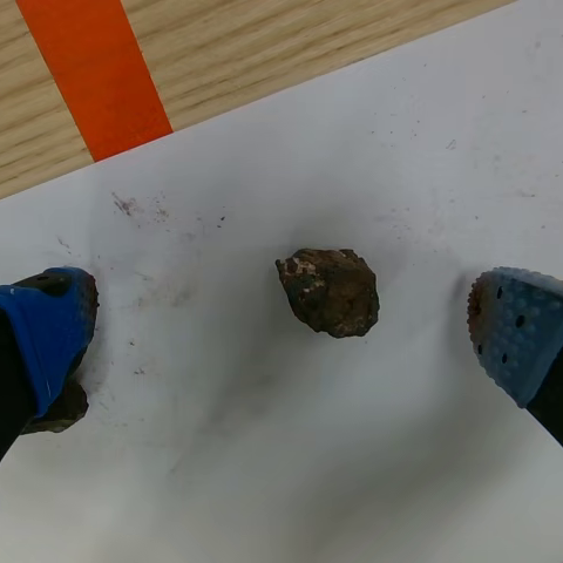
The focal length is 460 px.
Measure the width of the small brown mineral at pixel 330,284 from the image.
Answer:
2.1 cm
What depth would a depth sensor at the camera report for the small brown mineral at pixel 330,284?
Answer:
10.4 cm
